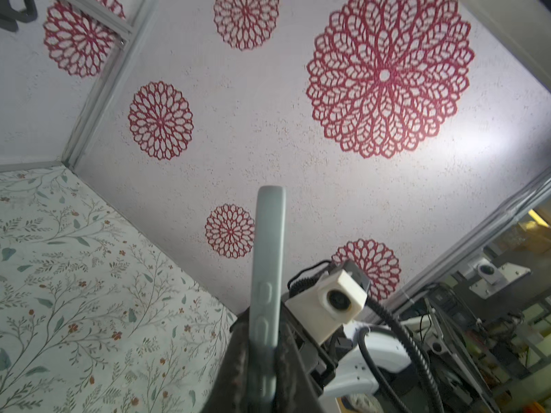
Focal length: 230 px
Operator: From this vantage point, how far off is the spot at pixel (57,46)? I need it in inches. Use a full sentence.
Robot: Along the camera's viewing axis, the spot at pixel (57,46) is 19.3 inches out.
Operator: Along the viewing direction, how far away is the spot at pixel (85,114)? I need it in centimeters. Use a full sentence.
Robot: The distance from the camera to the spot at pixel (85,114) is 65.3 centimeters.
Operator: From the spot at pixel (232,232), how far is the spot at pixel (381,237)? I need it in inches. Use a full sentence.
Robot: The spot at pixel (232,232) and the spot at pixel (381,237) sit about 17.6 inches from each other.
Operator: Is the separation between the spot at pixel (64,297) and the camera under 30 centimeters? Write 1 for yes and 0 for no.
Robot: 0
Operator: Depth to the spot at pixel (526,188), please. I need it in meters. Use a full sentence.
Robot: From where the picture was taken, the spot at pixel (526,188) is about 0.625 meters away.
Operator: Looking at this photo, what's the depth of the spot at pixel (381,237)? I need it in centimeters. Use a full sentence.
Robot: Along the camera's viewing axis, the spot at pixel (381,237) is 69.5 centimeters out.
